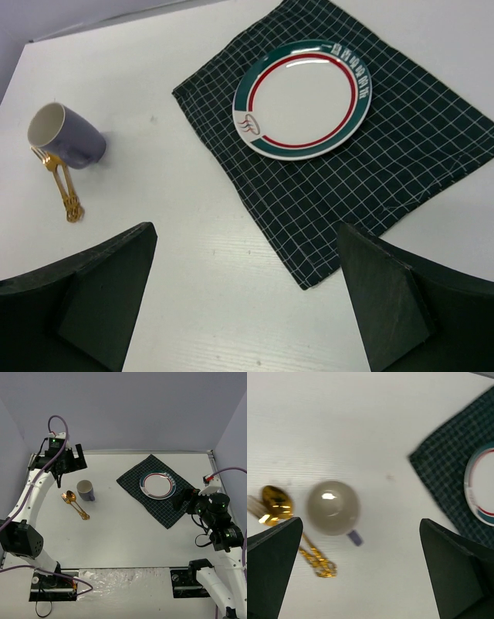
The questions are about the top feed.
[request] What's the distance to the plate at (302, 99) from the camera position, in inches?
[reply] 17.7 inches
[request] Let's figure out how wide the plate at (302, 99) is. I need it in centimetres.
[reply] 19.8 centimetres
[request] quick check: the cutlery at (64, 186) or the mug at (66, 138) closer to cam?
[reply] the mug
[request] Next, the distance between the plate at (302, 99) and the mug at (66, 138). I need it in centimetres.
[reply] 37.6 centimetres
